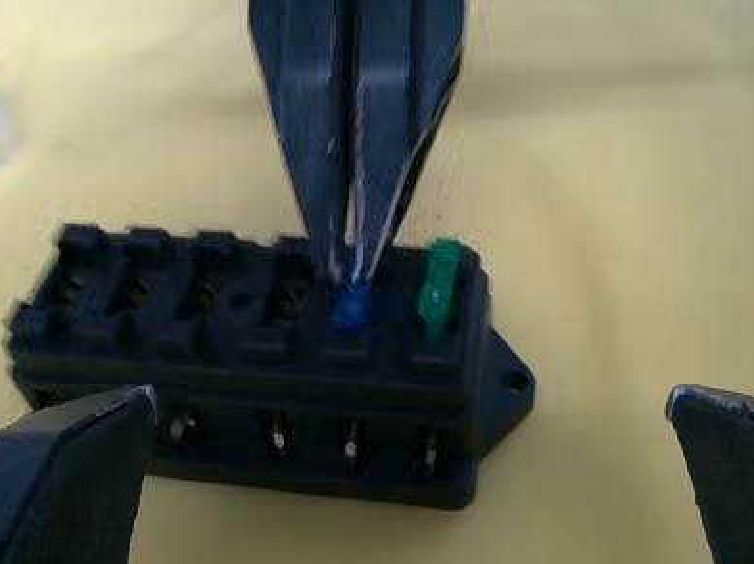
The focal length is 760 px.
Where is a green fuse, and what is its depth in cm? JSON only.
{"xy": [440, 282], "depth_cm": 12.9}
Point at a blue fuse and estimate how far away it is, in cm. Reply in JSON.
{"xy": [350, 309], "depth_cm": 13.2}
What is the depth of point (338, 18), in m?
0.12
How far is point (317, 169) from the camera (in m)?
0.13
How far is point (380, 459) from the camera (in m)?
0.14
